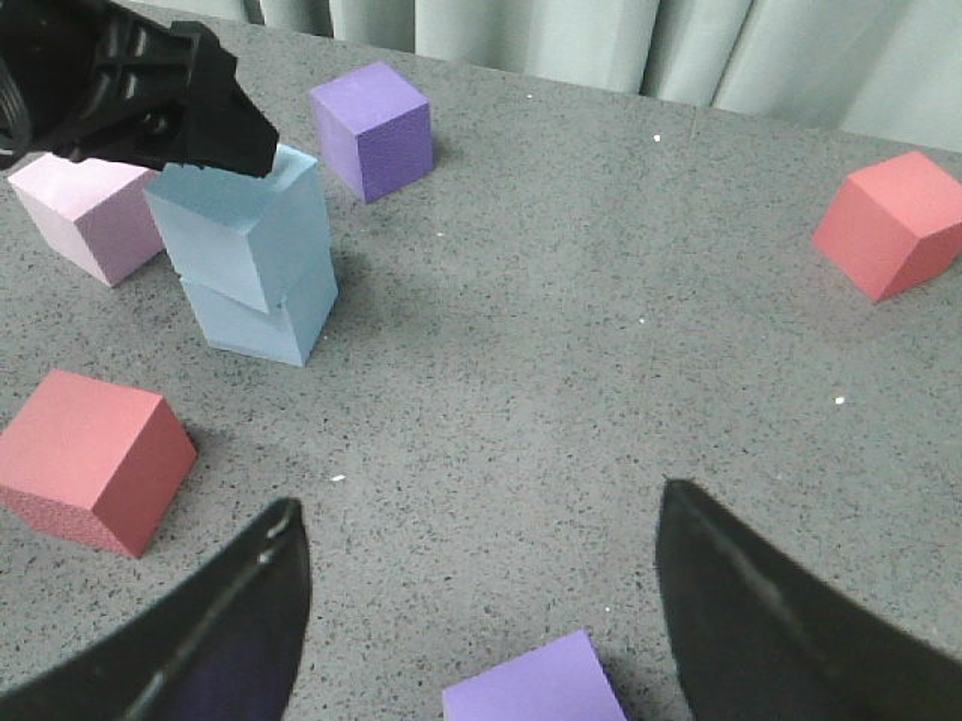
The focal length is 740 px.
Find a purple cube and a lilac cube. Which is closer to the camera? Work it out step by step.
Purple cube: at (372, 116), depth ≈ 48.8 cm
Lilac cube: at (87, 209), depth ≈ 42.9 cm
Compare the depths: 42.9 < 48.8
Closer: lilac cube
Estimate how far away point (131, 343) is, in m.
0.447
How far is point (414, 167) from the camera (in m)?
0.530
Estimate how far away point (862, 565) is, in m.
0.376
